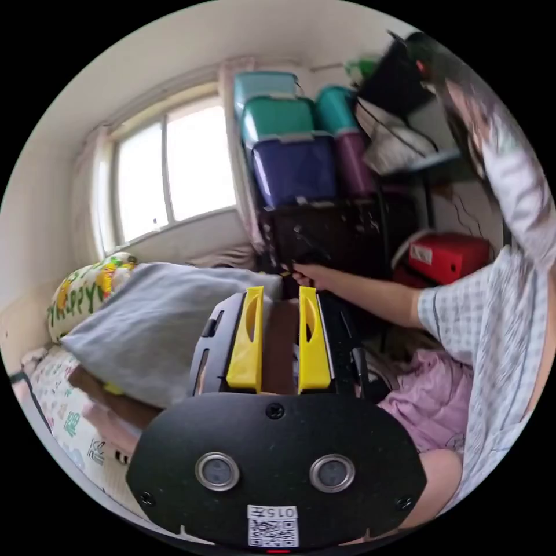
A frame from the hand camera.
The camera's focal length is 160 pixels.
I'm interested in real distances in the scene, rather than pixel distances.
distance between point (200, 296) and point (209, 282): 43 mm
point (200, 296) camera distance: 279 mm
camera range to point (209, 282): 313 mm
